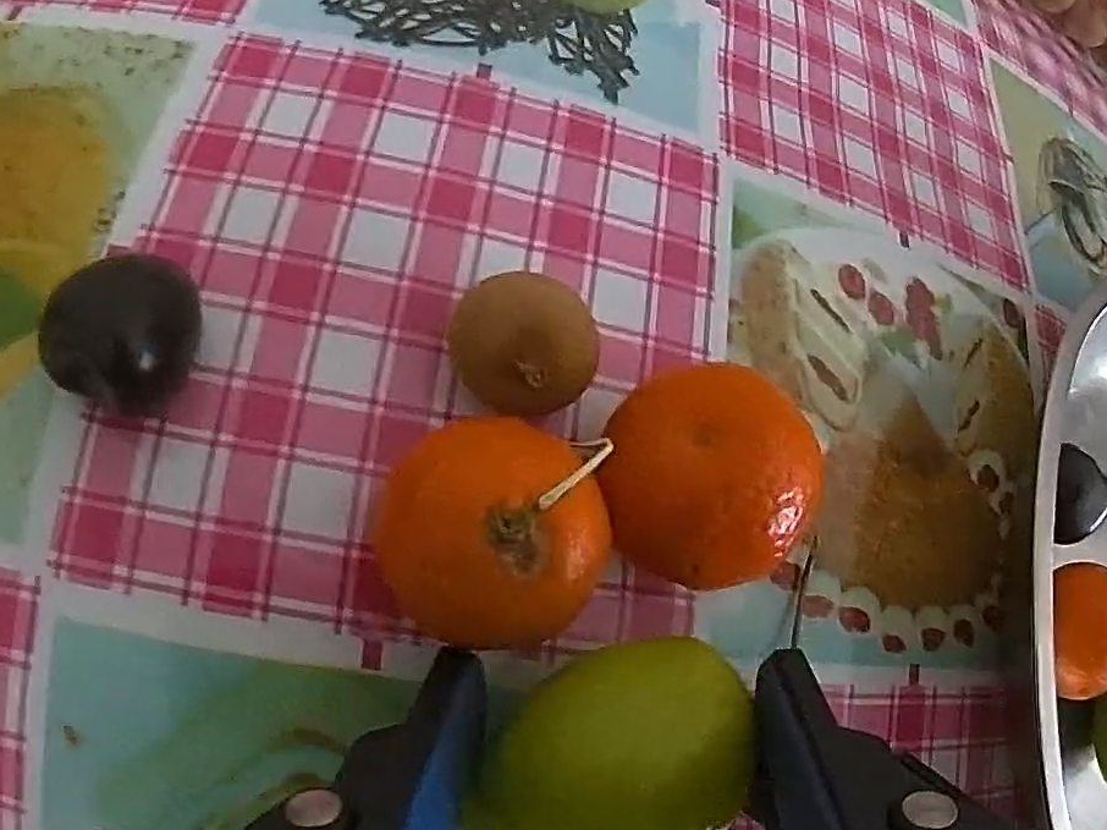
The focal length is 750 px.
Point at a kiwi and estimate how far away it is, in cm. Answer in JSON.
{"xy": [522, 340], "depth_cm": 12.3}
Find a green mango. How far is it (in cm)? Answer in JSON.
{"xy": [618, 768], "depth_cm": 10.0}
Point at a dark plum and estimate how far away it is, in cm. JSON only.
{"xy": [119, 330], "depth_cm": 9.7}
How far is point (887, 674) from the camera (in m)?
0.16
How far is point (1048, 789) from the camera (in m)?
0.14
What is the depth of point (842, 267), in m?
0.18
